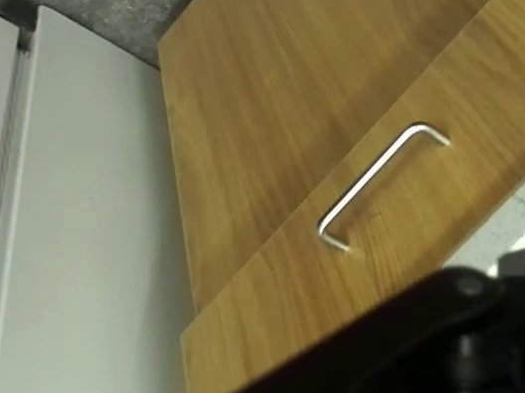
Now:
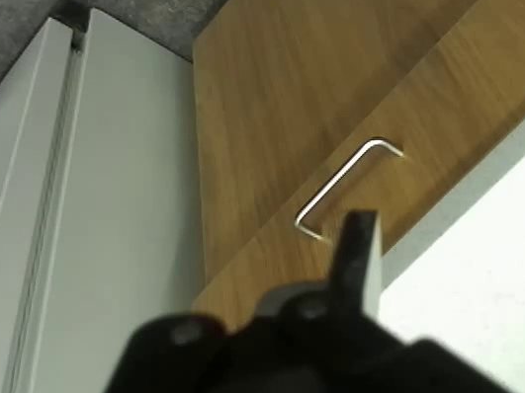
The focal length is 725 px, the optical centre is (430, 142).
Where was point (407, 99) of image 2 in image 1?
[446, 79]
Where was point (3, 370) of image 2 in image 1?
out of view
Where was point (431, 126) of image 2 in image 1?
[485, 108]
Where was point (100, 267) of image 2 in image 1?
[63, 297]
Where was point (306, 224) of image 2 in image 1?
[330, 233]
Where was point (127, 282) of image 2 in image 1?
[96, 314]
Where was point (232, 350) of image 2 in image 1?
on the gripper
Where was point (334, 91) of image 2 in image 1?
[343, 79]
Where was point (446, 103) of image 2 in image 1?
[501, 79]
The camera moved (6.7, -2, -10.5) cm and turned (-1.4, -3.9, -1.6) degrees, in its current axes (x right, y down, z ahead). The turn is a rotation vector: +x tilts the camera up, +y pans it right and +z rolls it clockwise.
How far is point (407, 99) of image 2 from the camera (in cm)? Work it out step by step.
In image 1: (446, 79)
Lens distortion: small
Corrected for the turn = (446, 79) rotated by (1.4, 3.9, 1.6) degrees = (498, 62)
Shift in x = 498 - 407 = 91 px
Pixels from centre = 498 - 430 = 68 px
Depth = (focal length * move right - pixels from centre * move ahead) / shift = (725 * 6.7 - 68 * (-10.5)) / 91 = (4857.5 - (-714)) / 91 = 5571.5 / 91 = 61.2 cm
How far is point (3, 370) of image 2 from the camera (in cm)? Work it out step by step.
In image 1: out of view, so can't triangulate
Depth: about 64.3 cm
